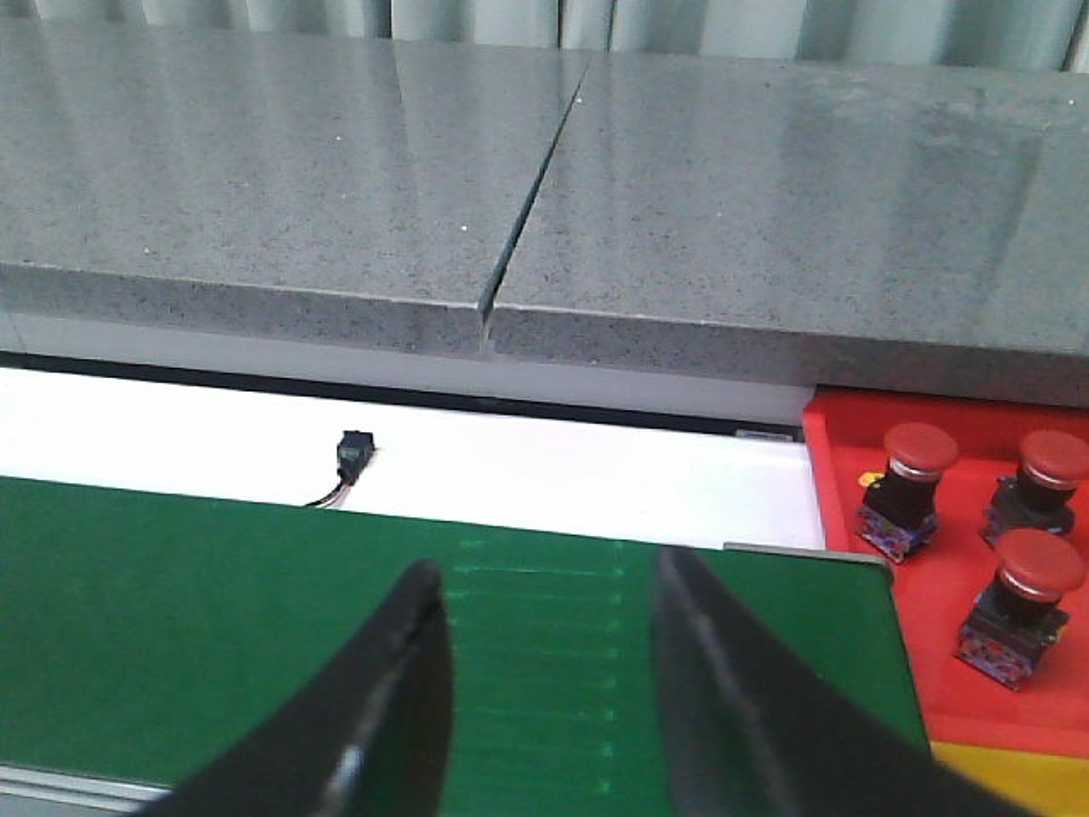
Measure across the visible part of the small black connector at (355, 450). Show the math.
Actual size ≈ 3.5 cm
Endpoints: (341, 478), (364, 433)
Size in the image = √((364 - 341)² + (478 - 433)²) = 51 px
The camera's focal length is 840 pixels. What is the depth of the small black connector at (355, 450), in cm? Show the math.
Distance = focal length × actual size / size in the image = 840 × 3.5 / 51 = 57.6 cm
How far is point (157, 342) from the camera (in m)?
0.620
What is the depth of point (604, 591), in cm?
38.5
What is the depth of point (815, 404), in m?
0.556
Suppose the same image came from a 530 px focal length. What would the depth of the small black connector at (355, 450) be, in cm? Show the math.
Distance = focal length × actual size / size in the image = 530 × 3.5 / 51 = 36.4 cm
